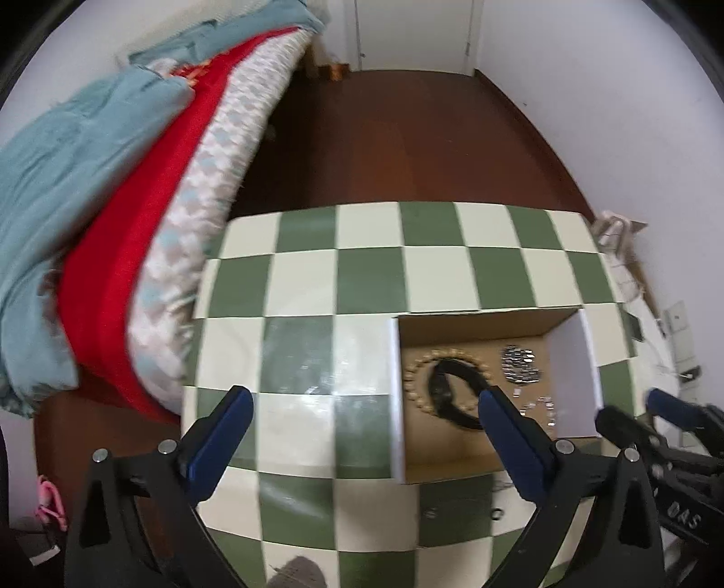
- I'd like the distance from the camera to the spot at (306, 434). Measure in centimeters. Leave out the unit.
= 23.9
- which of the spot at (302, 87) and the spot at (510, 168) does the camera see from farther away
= spot at (302, 87)
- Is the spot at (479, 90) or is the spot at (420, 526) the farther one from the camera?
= spot at (479, 90)
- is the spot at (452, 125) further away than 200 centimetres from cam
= no
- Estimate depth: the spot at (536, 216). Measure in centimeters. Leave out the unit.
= 32.9
